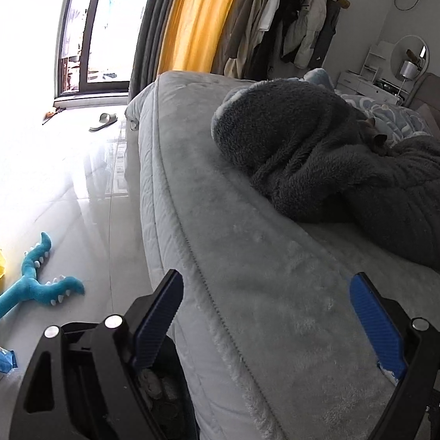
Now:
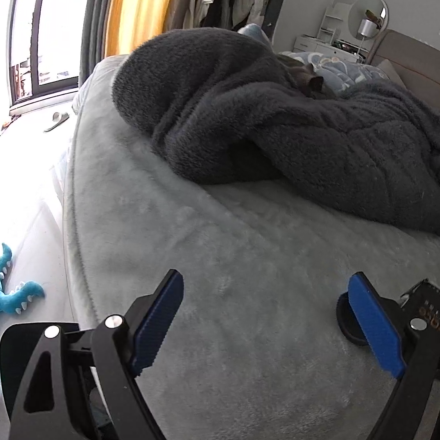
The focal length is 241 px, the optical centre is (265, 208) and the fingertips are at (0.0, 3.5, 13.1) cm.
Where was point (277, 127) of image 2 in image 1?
[367, 187]
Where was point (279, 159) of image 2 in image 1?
[363, 212]
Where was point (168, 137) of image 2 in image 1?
[273, 178]
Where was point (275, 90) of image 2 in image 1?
[367, 155]
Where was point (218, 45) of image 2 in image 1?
[321, 104]
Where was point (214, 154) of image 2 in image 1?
[318, 201]
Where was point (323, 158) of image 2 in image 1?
[393, 213]
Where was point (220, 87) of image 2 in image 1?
[323, 144]
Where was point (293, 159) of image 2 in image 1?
[374, 213]
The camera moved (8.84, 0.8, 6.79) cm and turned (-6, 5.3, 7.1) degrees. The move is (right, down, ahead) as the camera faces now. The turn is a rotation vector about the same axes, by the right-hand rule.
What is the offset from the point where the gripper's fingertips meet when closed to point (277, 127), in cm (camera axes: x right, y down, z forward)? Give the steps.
Match in image 1: (367, 187)
Lens distortion: too large to triangulate
Depth by eye ≈ 23.1 cm
Right of the camera ≈ 1.2 cm
Down from the camera ≈ -8.1 cm
From the fingertips = (right, down, depth) - fingertips = (1.2, -8.1, 23.1) - (0.0, 3.5, 13.1) = (1.2, -11.6, 10.0) cm
Between the fingers? no
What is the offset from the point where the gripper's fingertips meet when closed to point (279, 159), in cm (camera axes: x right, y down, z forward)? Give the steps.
Match in image 1: (363, 212)
Lens distortion: too large to triangulate
Depth by eye ≈ 25.5 cm
Right of the camera = (x - centre x) × depth / focal length = (279 - 265) × 25.5 / 241 = 1.5 cm
Down from the camera = (y - centre y) × depth / focal length = (159 - 208) × 25.5 / 241 = -5.2 cm
From the fingertips = (right, down, depth) - fingertips = (1.5, -5.2, 25.5) - (0.0, 3.5, 13.1) = (1.5, -8.7, 12.4) cm
Between the fingers? no
